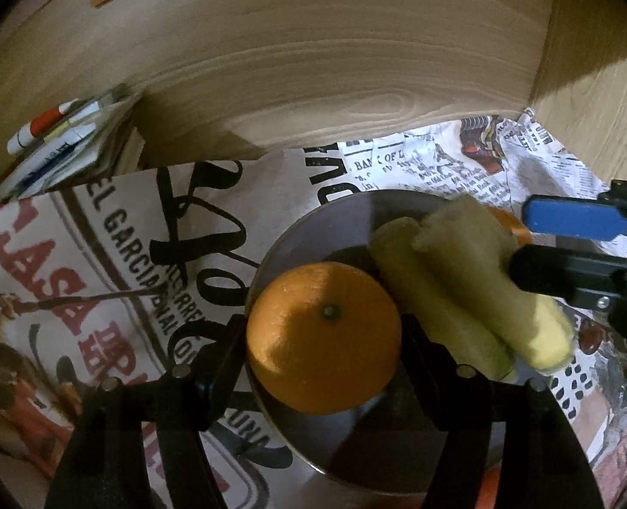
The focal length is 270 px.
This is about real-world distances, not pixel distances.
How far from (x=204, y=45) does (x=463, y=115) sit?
0.30 metres

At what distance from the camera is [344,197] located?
0.18 meters

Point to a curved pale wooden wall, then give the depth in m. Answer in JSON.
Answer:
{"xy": [324, 80], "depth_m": 0.190}

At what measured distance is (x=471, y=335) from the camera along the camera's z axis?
0.10m

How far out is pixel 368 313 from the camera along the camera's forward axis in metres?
0.09

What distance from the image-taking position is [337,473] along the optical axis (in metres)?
0.09

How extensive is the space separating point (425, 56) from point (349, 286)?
248mm

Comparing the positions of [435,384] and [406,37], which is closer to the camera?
[435,384]

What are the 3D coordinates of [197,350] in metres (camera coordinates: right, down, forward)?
(-0.070, 0.057, 0.140)

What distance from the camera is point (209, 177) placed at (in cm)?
14.8

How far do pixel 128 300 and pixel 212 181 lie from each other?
0.09 metres

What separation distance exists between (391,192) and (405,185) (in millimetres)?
68

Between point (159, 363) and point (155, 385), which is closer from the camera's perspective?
point (155, 385)

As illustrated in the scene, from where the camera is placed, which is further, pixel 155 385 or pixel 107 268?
pixel 107 268

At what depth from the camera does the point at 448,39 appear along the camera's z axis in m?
0.18

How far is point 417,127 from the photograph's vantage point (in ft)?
0.85

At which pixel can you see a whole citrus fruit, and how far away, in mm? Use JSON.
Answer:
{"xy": [324, 339], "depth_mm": 84}

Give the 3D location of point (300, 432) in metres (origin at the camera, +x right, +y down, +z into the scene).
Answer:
(-0.007, 0.083, 0.103)

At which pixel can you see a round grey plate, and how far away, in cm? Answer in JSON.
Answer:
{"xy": [319, 227], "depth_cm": 17.3}

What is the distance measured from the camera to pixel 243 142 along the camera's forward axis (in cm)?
21.2
